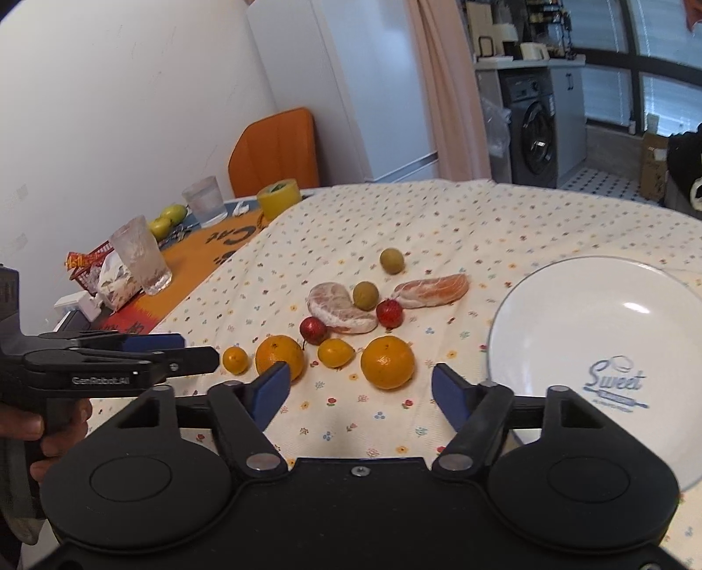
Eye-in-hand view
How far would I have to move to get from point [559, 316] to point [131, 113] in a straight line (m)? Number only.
1.413
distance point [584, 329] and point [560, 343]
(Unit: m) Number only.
0.027
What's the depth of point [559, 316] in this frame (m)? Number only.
0.223
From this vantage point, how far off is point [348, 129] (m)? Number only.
0.965
